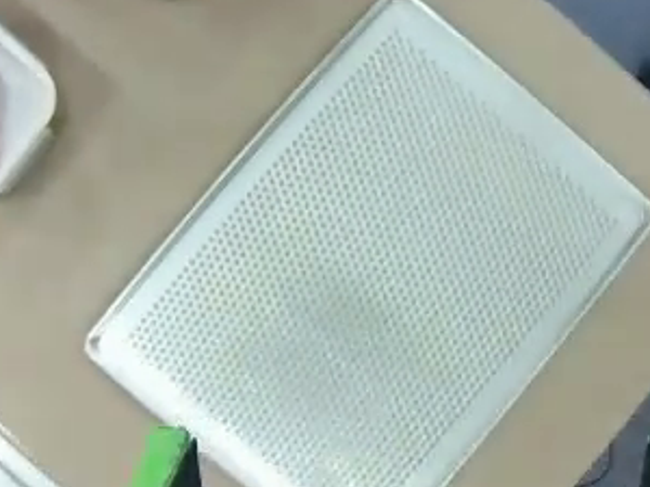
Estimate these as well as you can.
Say the depth of the spot at (232, 468). Answer in inches. Number only. 25.2
At what distance from the camera does the spot at (313, 399) appear, in inches? Number only. 25.4
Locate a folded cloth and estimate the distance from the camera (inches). Not visible
